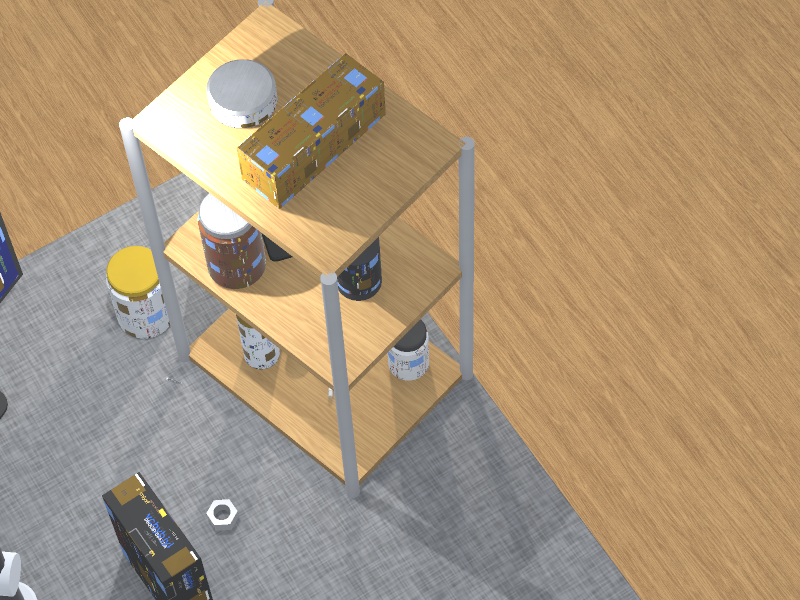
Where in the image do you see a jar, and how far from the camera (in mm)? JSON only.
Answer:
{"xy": [136, 292], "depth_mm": 2990}

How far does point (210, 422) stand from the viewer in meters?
3.04

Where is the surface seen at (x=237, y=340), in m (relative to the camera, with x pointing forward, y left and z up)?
(3.084, 0.242, -0.060)

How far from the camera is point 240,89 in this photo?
253.9 cm

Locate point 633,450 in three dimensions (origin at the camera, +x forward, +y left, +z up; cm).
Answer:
(397.8, -44.8, -28.9)

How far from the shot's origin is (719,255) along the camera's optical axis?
13.734 ft

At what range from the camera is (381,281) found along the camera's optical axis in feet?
9.11

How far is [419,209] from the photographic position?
4.26 metres

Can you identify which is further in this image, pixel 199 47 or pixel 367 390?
pixel 199 47

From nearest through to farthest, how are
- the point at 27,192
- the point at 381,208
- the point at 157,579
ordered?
1. the point at 381,208
2. the point at 157,579
3. the point at 27,192

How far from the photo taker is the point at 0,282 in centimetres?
303.0

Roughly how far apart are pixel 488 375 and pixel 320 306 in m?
1.34

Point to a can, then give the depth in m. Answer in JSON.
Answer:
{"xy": [242, 93], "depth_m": 2.536}

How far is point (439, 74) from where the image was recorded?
4426 millimetres

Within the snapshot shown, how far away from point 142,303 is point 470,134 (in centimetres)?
147.6

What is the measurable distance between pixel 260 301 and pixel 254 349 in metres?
0.24

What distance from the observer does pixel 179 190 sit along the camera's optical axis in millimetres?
3237

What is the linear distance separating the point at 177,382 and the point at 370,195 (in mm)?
685

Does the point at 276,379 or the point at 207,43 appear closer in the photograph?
the point at 276,379
